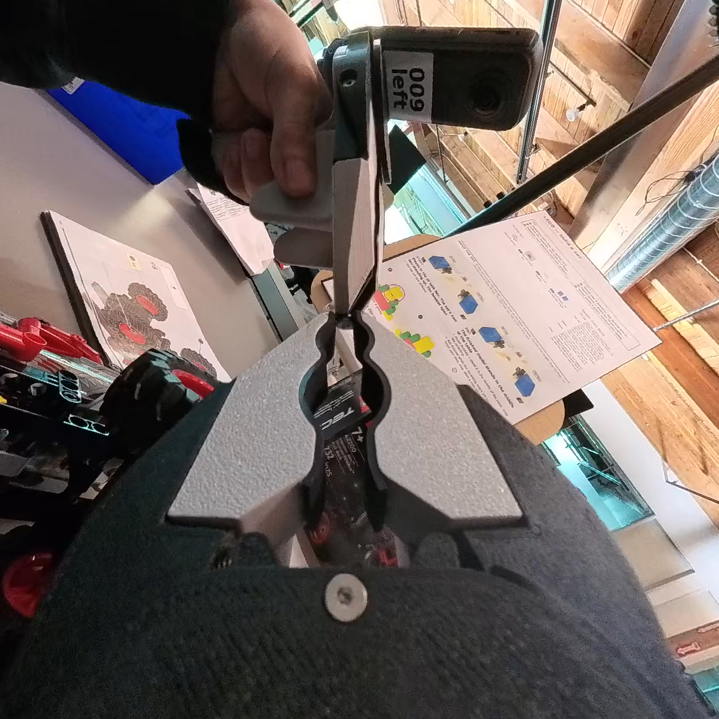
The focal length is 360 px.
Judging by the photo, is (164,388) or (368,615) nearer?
(368,615)

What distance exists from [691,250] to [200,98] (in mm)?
4868

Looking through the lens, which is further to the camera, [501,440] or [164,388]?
[164,388]

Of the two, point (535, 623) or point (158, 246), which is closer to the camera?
point (535, 623)

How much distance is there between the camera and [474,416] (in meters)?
0.086

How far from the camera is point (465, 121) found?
21.4 centimetres

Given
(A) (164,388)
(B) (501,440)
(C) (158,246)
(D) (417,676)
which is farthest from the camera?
(C) (158,246)

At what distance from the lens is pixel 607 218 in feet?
11.230

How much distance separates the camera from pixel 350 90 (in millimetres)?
148

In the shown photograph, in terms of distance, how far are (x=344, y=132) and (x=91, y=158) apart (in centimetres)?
37.0

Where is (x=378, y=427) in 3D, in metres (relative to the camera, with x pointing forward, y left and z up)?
(0.083, -0.004, -0.015)

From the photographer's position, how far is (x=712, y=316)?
3605 mm

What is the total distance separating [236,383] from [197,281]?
0.378m

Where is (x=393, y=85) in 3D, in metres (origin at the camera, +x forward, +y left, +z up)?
(0.211, -0.020, 0.166)

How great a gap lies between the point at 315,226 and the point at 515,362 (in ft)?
1.344

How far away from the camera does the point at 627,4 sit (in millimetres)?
2703

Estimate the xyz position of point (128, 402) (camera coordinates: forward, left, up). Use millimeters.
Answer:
(115, 76, -14)

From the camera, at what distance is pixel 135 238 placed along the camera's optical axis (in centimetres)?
35.4

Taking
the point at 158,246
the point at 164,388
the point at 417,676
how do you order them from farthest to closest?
1. the point at 158,246
2. the point at 164,388
3. the point at 417,676

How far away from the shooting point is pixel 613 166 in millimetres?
2913

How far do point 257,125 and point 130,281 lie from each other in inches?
7.65

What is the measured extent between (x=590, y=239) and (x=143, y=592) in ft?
15.596

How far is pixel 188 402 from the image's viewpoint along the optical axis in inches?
4.50
